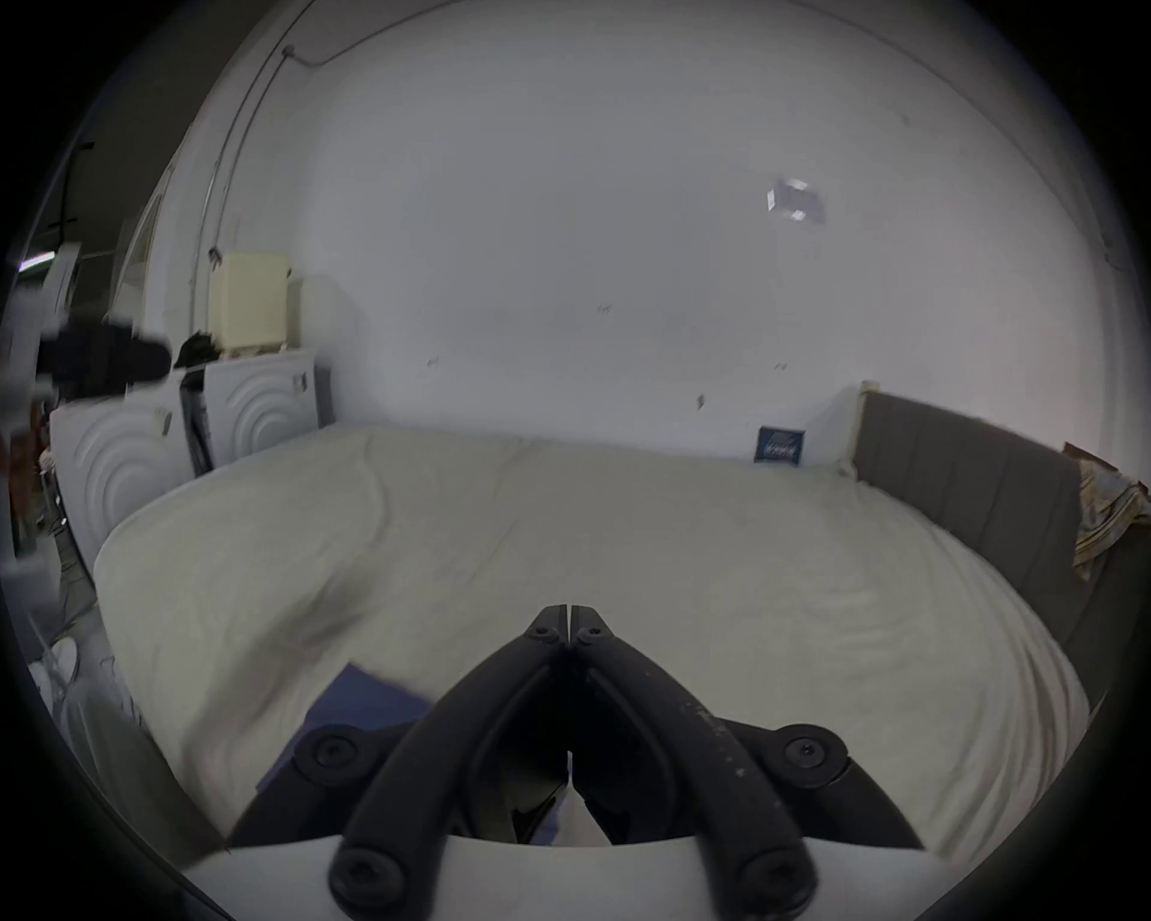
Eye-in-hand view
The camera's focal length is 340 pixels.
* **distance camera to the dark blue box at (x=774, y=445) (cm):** 105.2
